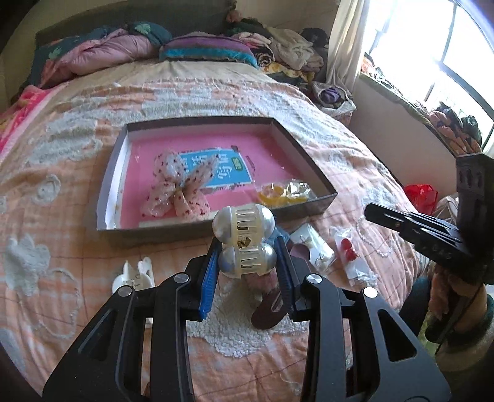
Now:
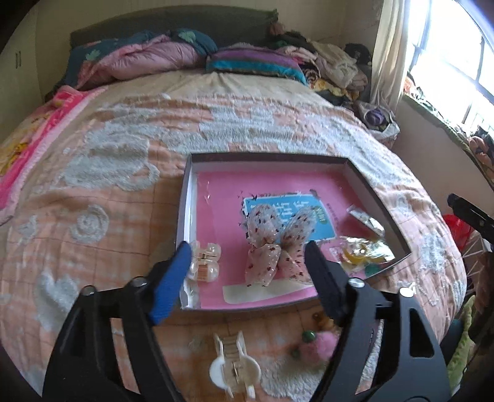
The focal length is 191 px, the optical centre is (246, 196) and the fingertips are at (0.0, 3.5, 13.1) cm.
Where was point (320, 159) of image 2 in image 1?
[244, 120]
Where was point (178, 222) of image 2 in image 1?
[106, 173]
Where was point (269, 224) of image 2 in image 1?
[171, 167]
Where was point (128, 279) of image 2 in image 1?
[69, 224]
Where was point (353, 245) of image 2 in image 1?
[267, 187]
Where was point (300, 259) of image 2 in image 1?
[194, 200]
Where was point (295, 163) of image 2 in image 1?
[221, 125]
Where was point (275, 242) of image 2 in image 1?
[175, 183]
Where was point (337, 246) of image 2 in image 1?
[252, 190]
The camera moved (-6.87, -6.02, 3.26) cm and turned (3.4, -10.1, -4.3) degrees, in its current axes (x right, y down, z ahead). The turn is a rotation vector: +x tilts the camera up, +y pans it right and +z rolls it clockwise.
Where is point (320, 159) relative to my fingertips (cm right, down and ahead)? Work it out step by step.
Same point in image 1: (244, 120)
Lens distortion: too large to triangulate
Depth by eye ≈ 33.2 cm
Right of the camera ≈ 13.7 cm
Down from the camera ≈ -6.9 cm
From the fingertips = (right, down, depth) - fingertips = (13.7, -6.9, 33.2) - (0.0, 3.5, 13.1) = (13.7, -10.4, 20.1) cm
Between the fingers? no
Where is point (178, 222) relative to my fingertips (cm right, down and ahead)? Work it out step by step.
Same point in image 1: (106, 173)
Lens distortion: too large to triangulate
Depth by eye ≈ 19.4 cm
Right of the camera ≈ -7.3 cm
Down from the camera ≈ 2.7 cm
From the fingertips = (right, down, depth) - fingertips = (-7.3, 2.7, 19.4) - (0.0, 3.5, 13.1) = (-7.3, -0.8, 6.3) cm
Between the fingers? no
